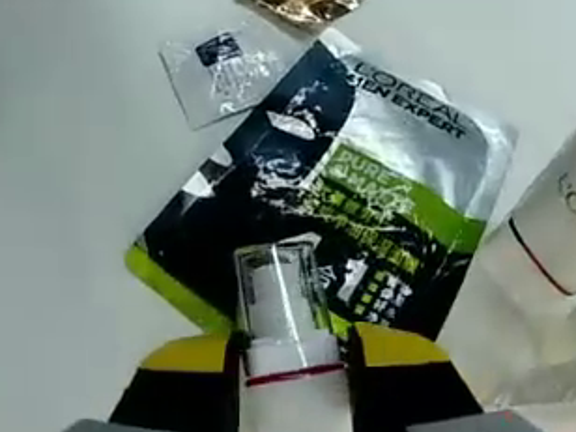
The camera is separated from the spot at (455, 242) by 15 cm.
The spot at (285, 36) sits 20 cm from the camera.
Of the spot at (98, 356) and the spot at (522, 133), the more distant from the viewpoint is the spot at (522, 133).
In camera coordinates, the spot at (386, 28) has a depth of 21 cm.
